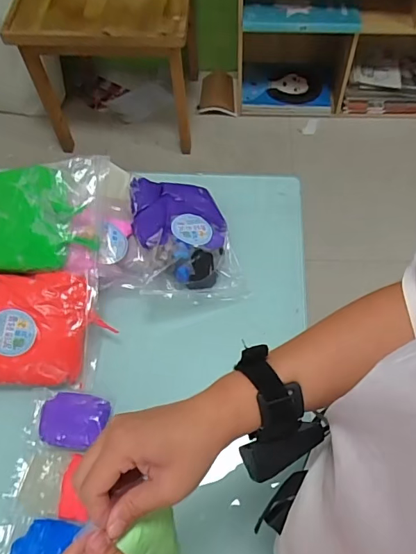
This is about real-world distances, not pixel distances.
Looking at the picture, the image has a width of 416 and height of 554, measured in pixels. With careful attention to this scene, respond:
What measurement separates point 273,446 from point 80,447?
14.81 inches

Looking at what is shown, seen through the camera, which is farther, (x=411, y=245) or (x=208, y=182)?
(x=411, y=245)

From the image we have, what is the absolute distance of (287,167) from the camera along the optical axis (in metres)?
1.887

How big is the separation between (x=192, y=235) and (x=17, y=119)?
1573mm

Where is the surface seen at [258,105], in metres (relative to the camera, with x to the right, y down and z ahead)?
(0.218, -0.712, 1.887)

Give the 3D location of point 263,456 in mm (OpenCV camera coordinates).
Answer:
(46, 147, 343)

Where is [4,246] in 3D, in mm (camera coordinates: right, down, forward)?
(-308, -43, 697)

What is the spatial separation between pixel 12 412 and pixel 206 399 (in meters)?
0.475

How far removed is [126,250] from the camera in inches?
29.63

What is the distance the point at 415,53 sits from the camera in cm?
166.5

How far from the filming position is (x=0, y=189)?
71.8 cm

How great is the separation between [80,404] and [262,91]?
64.05 inches

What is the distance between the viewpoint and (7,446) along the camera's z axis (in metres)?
0.667

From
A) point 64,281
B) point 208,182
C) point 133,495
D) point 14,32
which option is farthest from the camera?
point 14,32

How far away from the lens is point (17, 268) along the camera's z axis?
2.292 feet

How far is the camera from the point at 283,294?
0.745m

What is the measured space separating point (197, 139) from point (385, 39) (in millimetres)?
803

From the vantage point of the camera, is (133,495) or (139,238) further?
(139,238)

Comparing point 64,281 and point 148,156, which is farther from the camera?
point 148,156

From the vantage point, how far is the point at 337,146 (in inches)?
72.26

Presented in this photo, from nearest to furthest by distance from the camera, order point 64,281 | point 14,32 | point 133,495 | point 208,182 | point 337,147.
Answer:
1. point 133,495
2. point 64,281
3. point 208,182
4. point 14,32
5. point 337,147

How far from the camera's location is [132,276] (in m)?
0.745

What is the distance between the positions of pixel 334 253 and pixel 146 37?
0.922 m
